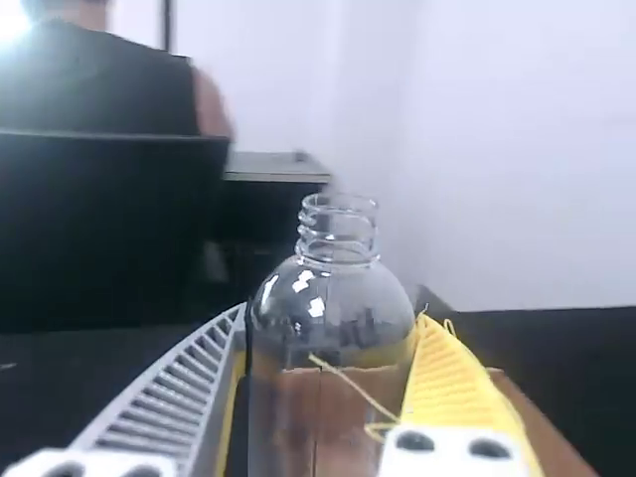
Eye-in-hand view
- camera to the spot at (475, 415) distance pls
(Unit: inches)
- Somewhere near 3.4 inches.
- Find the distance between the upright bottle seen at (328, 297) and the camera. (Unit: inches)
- Close to 4.3 inches.
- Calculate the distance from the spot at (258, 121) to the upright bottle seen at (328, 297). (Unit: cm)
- ~210.3 centimetres
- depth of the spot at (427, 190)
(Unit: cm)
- I'd estimate 158.8 centimetres.
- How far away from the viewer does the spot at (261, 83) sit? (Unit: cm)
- Roughly 206.9 centimetres.
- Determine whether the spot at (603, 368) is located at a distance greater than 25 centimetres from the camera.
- yes
